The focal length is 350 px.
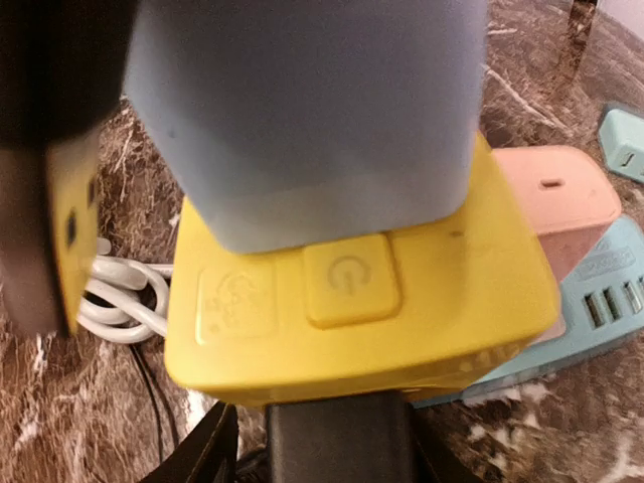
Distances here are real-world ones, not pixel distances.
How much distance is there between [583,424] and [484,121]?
0.18 meters

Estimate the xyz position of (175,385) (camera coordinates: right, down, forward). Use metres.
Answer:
(-0.060, 0.062, 0.133)

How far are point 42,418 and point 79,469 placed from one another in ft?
0.13

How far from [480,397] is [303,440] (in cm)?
8.6

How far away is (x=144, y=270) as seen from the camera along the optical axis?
6.19 inches

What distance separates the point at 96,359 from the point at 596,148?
31.9cm

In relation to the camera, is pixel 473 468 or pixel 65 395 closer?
pixel 473 468

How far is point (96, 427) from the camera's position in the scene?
125mm

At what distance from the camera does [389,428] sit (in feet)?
0.21

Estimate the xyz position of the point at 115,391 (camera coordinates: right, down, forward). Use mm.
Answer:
(-93, 71, 134)

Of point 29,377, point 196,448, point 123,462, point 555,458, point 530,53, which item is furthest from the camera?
point 530,53

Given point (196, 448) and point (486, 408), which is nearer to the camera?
point (196, 448)

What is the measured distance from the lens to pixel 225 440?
0.09 metres

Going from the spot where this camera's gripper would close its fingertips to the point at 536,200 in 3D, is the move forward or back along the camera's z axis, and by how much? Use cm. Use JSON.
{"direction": "back", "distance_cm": 2.0}

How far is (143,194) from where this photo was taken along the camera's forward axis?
20.1 cm

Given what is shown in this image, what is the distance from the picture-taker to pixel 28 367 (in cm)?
14.6

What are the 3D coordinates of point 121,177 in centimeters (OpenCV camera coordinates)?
(-13.5, -4.6, 21.5)

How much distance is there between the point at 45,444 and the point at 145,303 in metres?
0.10

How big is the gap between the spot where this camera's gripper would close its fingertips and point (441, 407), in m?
0.05

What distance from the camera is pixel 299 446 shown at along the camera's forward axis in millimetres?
60

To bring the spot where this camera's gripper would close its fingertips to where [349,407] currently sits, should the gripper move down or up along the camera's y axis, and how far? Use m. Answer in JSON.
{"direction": "up", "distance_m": 0.020}

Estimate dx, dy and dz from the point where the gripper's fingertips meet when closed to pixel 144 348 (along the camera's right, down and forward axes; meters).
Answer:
(-0.080, -0.002, 0.051)

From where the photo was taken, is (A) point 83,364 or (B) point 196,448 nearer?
(B) point 196,448

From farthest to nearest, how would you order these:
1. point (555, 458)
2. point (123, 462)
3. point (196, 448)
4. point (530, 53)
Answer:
point (530, 53) > point (123, 462) > point (555, 458) > point (196, 448)

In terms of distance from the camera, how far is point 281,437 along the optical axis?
0.203ft

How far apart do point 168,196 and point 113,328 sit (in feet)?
0.28

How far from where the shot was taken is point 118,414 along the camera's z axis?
128 mm
